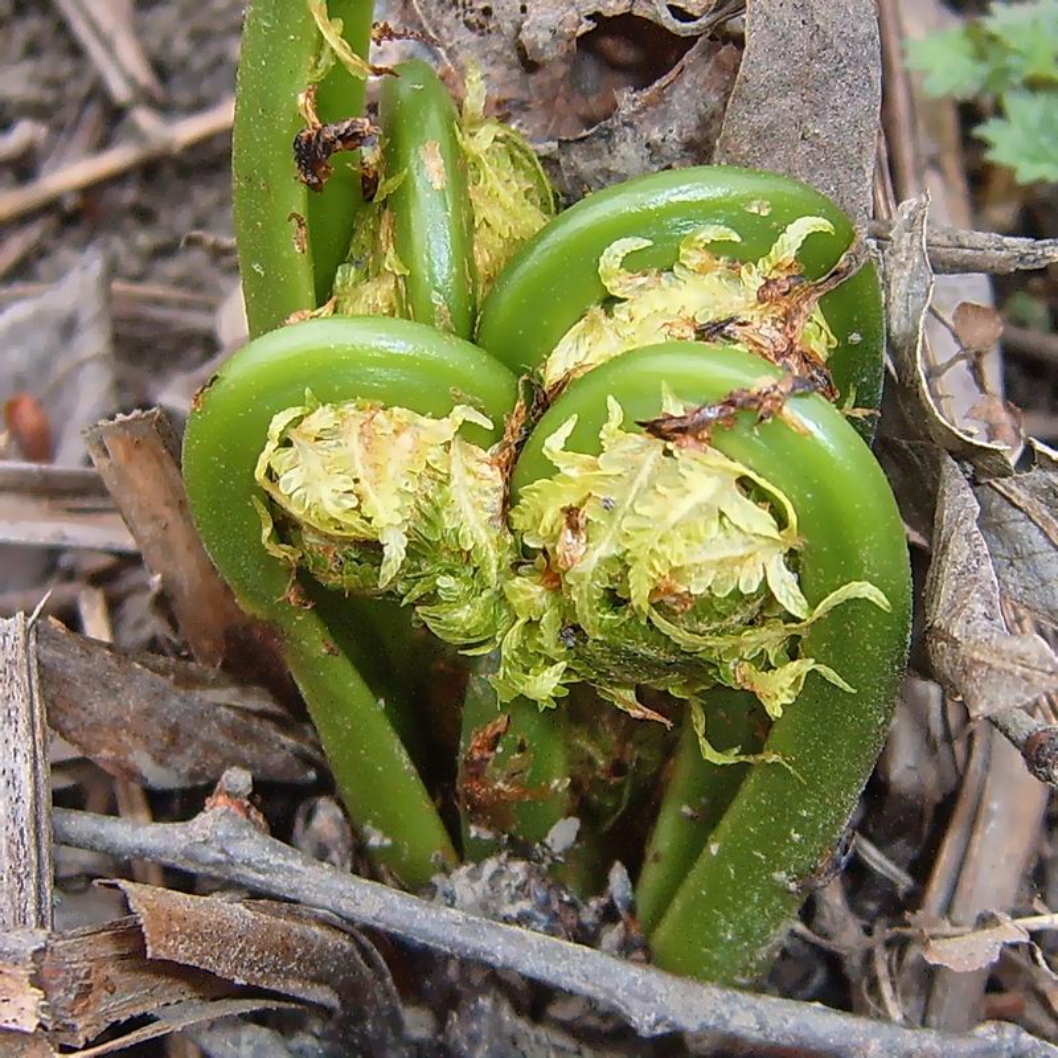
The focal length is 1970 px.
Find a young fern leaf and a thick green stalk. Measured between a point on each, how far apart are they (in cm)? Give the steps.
Young fern leaf: pixel (693, 302), depth ≈ 17.5 cm
Thick green stalk: pixel (847, 639), depth ≈ 16.9 cm
Offset across the image ≈ 3.2 cm
Depth offset = 17.5 − 16.9 = 0.6 cm
Straight-line distance = √(offset across the image² + depth offset²) = √(3.2² + 0.6²) = 3.3 cm
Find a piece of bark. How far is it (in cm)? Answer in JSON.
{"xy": [165, 717], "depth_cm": 20.3}
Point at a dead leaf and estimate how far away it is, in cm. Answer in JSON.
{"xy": [275, 955], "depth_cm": 18.4}
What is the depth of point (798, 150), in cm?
19.5
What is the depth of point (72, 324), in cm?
26.1
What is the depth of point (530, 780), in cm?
19.2
